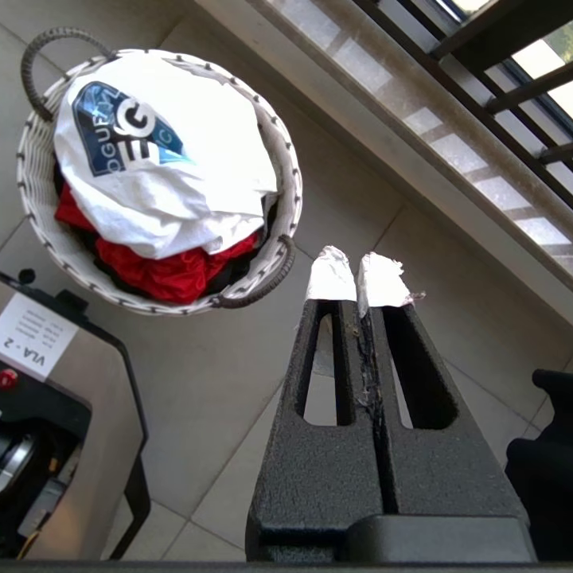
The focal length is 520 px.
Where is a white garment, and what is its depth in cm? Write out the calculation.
Pixel: (168, 197)
Edges: (71, 185), (257, 126)
Apparent size = sqrt((257 - 71)^2 + (185 - 126)^2) = 195 px
True size: about 28.4 cm
Distance from the camera = focal length * true size / apparent size = 520 * 28.4 / 195 = 75.7 cm
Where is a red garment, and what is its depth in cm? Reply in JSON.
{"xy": [171, 277], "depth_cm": 77.2}
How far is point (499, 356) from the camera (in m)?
1.393
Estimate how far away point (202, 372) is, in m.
1.241
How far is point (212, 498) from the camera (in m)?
1.262
